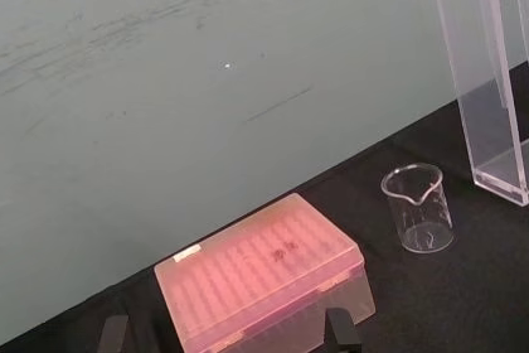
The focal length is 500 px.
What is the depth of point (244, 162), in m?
0.720
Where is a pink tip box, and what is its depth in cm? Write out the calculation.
Position in the image: (260, 283)
Opposite edges: (179, 338), (357, 244)
Size in pixels = sqrt((357 - 179)**2 + (338 - 244)**2) = 201 px
Physical size ~ 11.7 cm
Depth = focal length * physical size / size in pixels = 500 * 11.7 / 201 = 29.1 cm
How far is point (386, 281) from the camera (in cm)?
32.9
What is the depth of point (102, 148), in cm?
65.1
